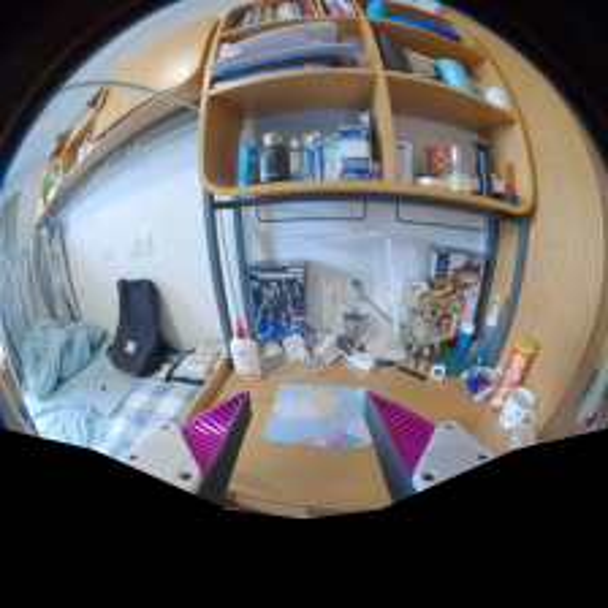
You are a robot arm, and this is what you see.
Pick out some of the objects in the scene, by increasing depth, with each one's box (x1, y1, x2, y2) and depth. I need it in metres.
- blue white box: [339, 125, 372, 179]; 0.405 m
- black bottle: [263, 130, 290, 182]; 0.453 m
- colorful mouse pad: [263, 383, 372, 448]; 0.560 m
- blue spray bottle: [472, 296, 499, 366]; 0.632 m
- white plastic bottle: [231, 318, 263, 380]; 0.648 m
- white power strip: [345, 353, 375, 372]; 0.696 m
- robot model kit box: [250, 261, 309, 345]; 0.768 m
- black backpack: [111, 280, 166, 377]; 0.922 m

